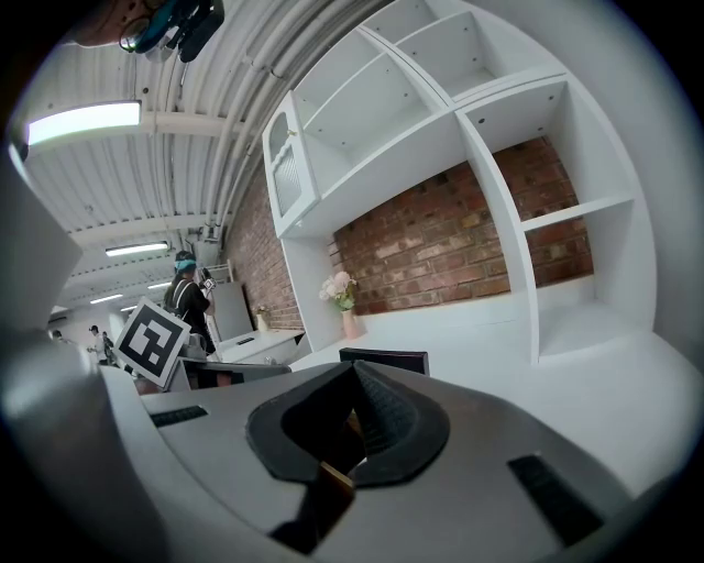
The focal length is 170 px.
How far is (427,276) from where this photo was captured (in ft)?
1.995

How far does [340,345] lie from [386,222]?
0.555 m

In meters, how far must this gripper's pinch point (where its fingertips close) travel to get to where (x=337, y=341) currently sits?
0.671

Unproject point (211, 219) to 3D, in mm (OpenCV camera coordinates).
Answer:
(-2274, -968, 2102)

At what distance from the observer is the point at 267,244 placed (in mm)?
1492

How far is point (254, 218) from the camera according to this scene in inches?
64.62

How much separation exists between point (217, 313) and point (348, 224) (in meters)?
2.334

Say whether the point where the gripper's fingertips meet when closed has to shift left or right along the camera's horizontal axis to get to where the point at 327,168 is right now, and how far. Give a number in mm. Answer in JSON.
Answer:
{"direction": "left", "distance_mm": 88}

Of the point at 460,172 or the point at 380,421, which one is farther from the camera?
the point at 460,172

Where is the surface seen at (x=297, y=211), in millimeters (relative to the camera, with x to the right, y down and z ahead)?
(-193, -234, 532)

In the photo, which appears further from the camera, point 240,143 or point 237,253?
point 237,253

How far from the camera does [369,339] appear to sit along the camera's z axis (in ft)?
2.138

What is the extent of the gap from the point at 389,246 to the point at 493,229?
15.49 inches

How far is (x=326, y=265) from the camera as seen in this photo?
31.63 inches

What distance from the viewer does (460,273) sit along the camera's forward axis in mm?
528

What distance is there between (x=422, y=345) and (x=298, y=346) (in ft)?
2.902

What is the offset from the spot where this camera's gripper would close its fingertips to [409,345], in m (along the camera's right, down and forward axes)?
(0.184, 0.157, 0.385)

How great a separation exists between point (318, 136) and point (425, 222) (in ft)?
1.757

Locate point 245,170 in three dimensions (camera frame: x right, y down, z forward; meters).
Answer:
(-1.271, -1.284, 1.552)

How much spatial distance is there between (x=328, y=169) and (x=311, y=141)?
0.139 m

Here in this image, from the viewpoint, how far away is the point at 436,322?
0.536 m

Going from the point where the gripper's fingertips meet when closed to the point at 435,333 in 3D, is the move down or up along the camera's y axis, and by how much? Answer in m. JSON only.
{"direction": "down", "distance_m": 0.129}

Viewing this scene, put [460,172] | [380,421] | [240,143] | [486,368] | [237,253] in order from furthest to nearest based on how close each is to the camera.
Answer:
[237,253] > [240,143] > [460,172] > [486,368] > [380,421]

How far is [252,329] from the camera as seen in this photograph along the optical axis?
2.226 meters

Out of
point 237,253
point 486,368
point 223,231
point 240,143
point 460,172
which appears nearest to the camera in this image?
point 486,368

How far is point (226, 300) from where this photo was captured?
2067mm

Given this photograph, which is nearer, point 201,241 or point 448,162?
point 448,162
